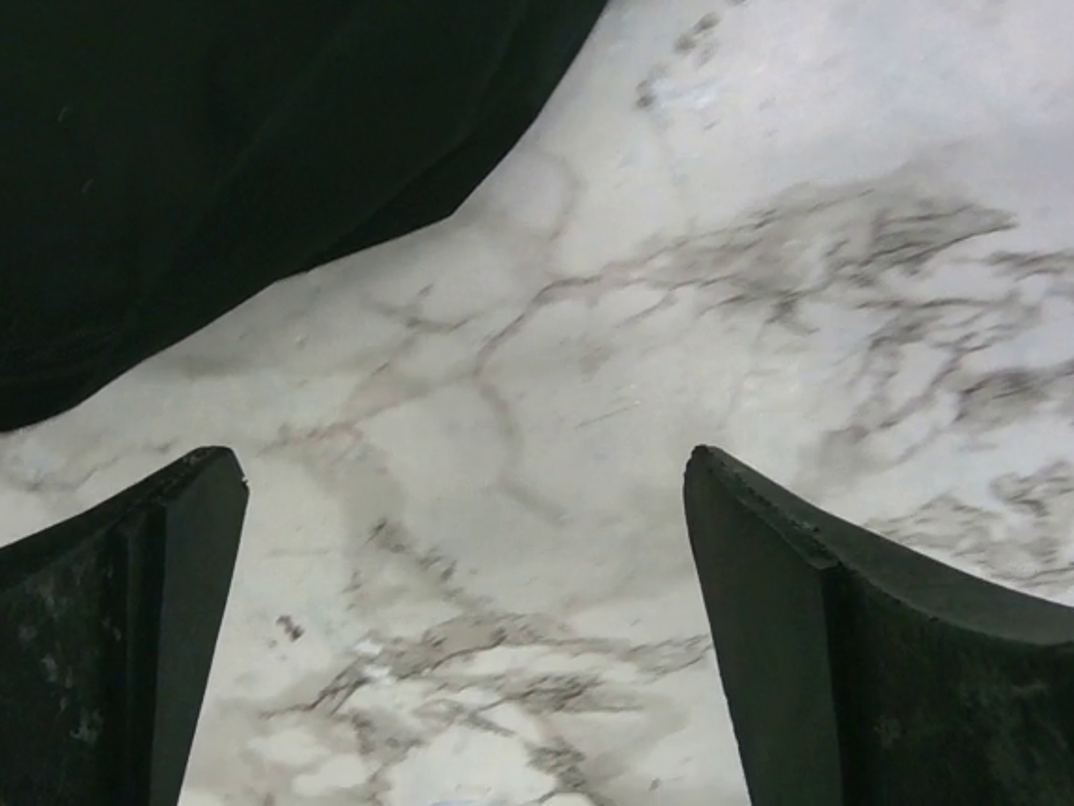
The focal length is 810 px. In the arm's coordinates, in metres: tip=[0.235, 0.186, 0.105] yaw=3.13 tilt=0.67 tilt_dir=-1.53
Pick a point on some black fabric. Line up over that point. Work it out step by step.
Black fabric: pixel (64, 116)
Spot straight below the gripper: (484, 364)
Error right in the image: about -0.086 m
Error up in the image: about 0.066 m
Image right, in the arm's axes = (cos(yaw), sin(yaw)) = (cos(3.13), sin(3.13)) = (-1.000, 0.012)
Image up, in the arm's axes = (-sin(yaw), cos(yaw)) = (-0.012, -1.000)
Move = error right * image right + error up * image up = -0.086 * (-1.000, 0.012) + 0.066 * (-0.012, -1.000) = (0.085, -0.067) m
Goal = tip + move = (0.235, 0.186) + (0.085, -0.067) = (0.320, 0.119) m
Distance to move = sqrt(0.085^2 + (-0.067)^2) = 0.108 m
Lined up to begin with (within 0.02 m)? 0.108 >= 0.02, so no
